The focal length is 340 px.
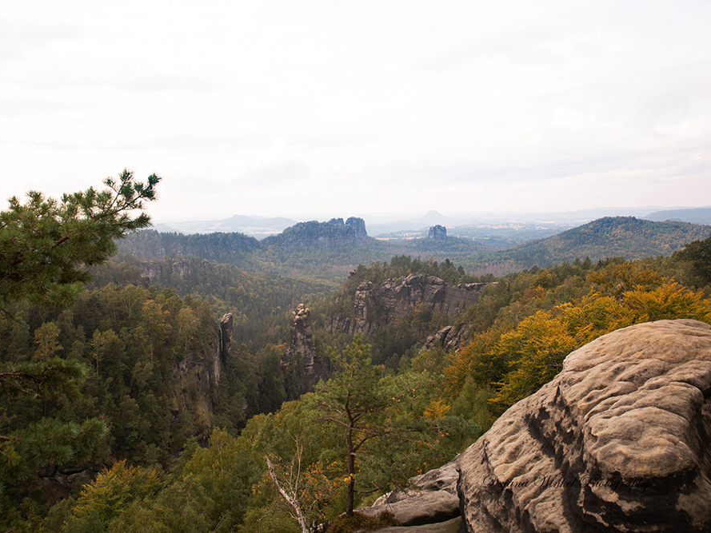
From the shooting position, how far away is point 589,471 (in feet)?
21.3

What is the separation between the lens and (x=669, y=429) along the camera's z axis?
6.01 meters

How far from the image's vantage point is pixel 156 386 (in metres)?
45.6

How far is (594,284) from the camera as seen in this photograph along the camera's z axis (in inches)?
1660

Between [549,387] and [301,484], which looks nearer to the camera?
[549,387]

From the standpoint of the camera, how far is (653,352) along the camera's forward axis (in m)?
7.86

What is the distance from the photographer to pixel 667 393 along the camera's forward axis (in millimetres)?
6656

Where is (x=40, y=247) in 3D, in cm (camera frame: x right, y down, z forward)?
(-663, -39, 680)

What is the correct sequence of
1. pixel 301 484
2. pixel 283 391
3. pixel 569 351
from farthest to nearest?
pixel 283 391 > pixel 569 351 > pixel 301 484

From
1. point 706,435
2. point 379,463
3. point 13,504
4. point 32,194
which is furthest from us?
point 13,504

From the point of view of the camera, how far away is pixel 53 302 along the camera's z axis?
265 inches

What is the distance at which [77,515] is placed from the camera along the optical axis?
24.6 m

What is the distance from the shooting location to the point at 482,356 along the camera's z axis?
94.1ft

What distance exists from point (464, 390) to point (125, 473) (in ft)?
99.5

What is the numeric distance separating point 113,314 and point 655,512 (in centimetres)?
5750

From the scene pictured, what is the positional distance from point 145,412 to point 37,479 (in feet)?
39.7

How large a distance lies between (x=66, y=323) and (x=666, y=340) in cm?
5314

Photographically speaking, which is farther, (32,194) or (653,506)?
(32,194)

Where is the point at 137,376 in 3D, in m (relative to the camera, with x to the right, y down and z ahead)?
(-27.70, 14.07, 41.56)

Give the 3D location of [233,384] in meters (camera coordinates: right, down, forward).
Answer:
(-24.12, 23.45, 65.33)

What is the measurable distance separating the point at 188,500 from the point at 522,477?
21369mm

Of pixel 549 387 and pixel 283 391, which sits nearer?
pixel 549 387

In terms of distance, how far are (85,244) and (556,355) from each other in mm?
21228
